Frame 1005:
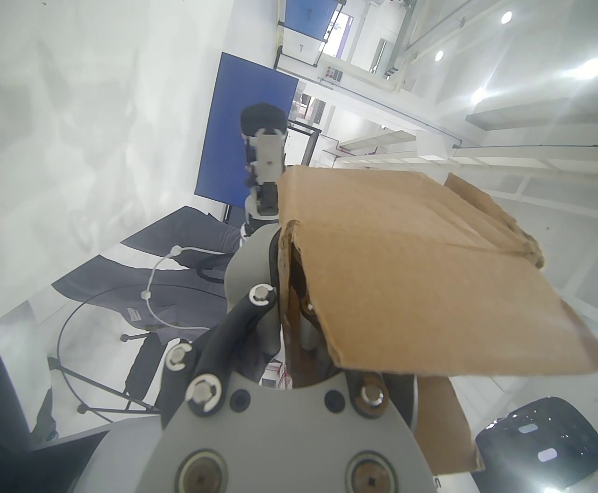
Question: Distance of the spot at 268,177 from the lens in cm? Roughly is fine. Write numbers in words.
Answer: twenty-nine centimetres

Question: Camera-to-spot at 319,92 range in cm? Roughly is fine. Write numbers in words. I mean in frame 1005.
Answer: six hundred four centimetres

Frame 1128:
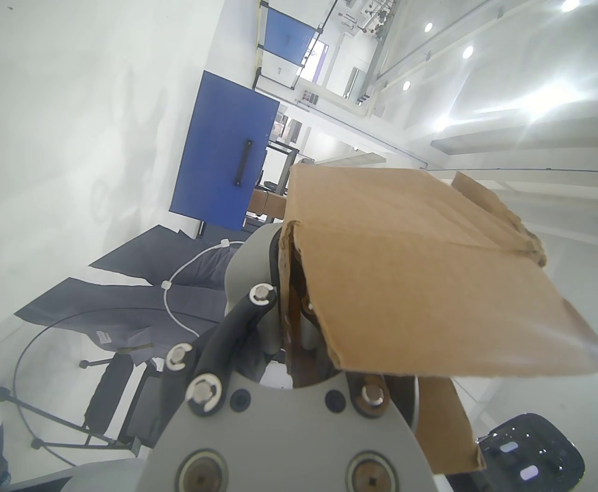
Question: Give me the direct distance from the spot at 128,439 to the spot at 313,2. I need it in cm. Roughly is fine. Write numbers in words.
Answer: five hundred sixty-seven centimetres

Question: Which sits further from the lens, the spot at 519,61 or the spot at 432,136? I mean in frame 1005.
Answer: the spot at 432,136

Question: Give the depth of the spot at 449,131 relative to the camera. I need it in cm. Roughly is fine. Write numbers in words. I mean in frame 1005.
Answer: five hundred seventy-one centimetres

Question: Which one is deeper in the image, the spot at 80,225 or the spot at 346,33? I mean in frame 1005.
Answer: the spot at 346,33

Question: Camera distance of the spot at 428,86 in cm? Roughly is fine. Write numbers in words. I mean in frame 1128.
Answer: five hundred twenty-seven centimetres

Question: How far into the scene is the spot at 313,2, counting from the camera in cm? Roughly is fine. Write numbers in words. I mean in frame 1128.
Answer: three hundred forty centimetres

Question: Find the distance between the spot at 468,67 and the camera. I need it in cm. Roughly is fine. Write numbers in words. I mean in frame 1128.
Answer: four hundred twenty-seven centimetres

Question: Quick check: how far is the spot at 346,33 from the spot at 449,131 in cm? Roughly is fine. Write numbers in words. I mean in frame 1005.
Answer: three hundred sixty centimetres

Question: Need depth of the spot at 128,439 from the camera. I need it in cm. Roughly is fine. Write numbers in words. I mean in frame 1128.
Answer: one hundred eleven centimetres

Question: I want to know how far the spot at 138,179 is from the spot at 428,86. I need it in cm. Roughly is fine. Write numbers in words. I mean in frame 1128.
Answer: seven hundred three centimetres

